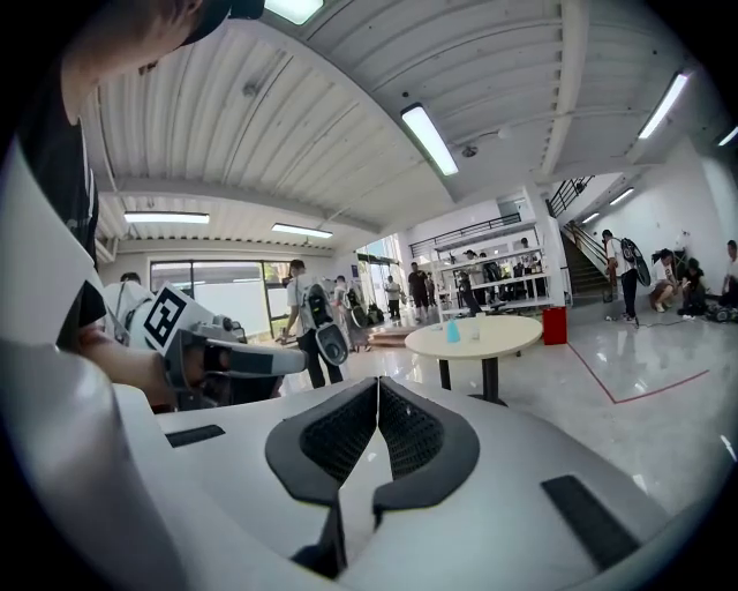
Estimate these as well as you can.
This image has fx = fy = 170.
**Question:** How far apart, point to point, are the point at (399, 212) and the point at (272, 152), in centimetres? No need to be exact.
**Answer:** Best guess: 279 cm.

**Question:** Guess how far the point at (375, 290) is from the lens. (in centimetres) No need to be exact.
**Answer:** It's 593 cm away.

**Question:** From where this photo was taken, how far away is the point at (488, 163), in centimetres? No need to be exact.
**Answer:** It's roughly 213 cm from the lens.

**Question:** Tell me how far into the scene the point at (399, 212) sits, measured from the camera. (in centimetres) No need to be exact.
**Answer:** 369 cm, roughly.

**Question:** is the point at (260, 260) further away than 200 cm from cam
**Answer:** yes

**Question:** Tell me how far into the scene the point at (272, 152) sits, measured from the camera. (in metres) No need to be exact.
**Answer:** It's 1.48 m away.

